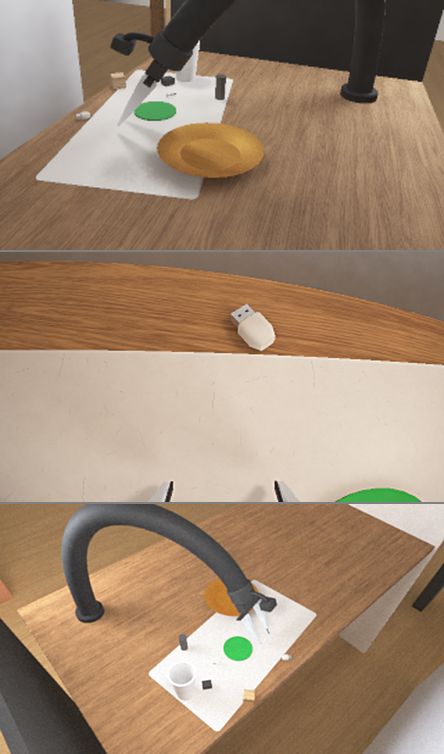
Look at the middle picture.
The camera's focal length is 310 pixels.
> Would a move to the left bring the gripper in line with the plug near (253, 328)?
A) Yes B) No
B) No
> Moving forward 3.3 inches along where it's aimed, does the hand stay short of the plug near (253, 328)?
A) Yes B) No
B) No
